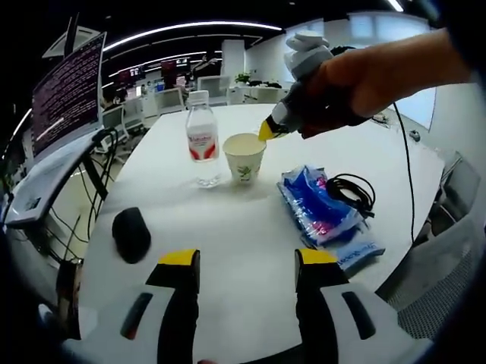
[request] If a grayscale depth render shows close things white and distant things black, which would be whiter, the paper cup or the black mouse?
[reply] The black mouse.
[request] In the camera's view, which way would the paper cup need to slide to line up with the black mouse: left or right?
[reply] Left.
[request] On the horizontal interval spanning the centers of the black mouse and the paper cup, which end, right or left, is the black mouse at?
[reply] Left.
[request] Suppose one were moved onto the camera's line of sight to the other, both keeping their distances. Which of the paper cup or the black mouse would do the blocking?
[reply] The black mouse.
